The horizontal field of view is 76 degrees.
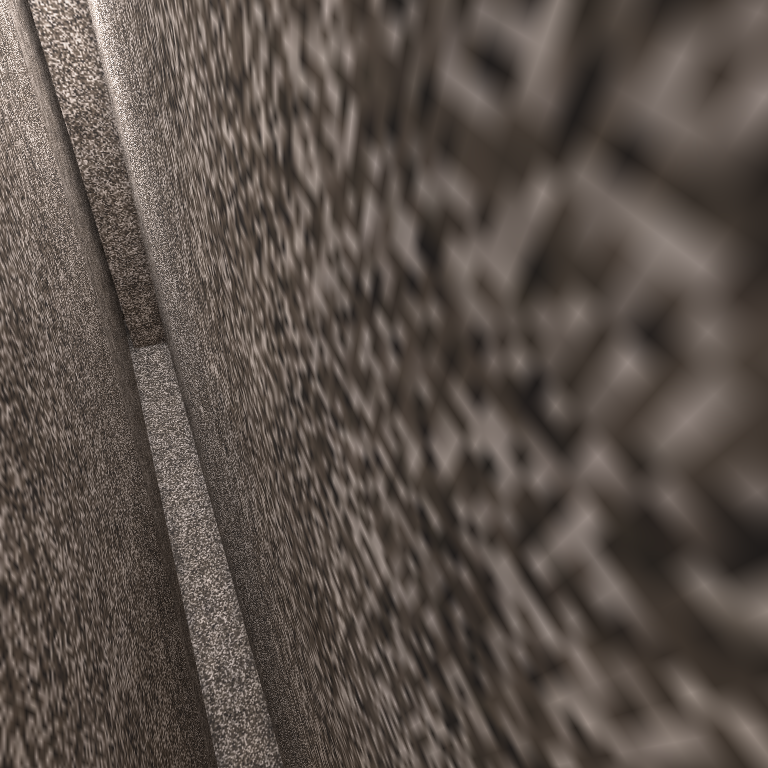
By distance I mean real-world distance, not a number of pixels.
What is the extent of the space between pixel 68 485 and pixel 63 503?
44 mm

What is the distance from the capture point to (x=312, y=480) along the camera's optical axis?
0.230 m

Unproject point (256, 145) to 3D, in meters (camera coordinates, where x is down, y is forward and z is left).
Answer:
(-0.090, 0.185, 0.048)

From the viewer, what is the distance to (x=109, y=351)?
136.4 centimetres

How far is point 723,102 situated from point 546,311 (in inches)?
1.21

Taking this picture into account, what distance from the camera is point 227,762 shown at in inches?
56.46

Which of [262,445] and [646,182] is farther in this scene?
[262,445]

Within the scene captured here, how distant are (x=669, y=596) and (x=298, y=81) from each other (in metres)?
0.143

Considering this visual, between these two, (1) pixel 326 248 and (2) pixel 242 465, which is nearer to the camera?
(1) pixel 326 248

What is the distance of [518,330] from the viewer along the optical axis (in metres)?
0.077

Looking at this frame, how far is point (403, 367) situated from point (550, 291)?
52mm

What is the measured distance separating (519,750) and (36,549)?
41.0 cm

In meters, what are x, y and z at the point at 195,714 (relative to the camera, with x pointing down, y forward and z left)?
(0.802, 1.191, 0.457)

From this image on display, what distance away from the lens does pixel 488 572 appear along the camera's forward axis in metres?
0.102

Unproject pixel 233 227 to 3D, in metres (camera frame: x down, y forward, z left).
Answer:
(-0.083, 0.260, 0.080)

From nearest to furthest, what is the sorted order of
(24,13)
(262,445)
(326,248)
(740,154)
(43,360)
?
(740,154)
(326,248)
(262,445)
(43,360)
(24,13)

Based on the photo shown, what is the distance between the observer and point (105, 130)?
168.5 cm

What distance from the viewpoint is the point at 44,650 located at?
34.7 cm

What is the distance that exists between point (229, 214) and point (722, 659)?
0.268 metres

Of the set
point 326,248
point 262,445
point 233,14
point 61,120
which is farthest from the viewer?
point 61,120

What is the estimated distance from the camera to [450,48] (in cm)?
7.6

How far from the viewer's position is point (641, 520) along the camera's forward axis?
0.209 feet
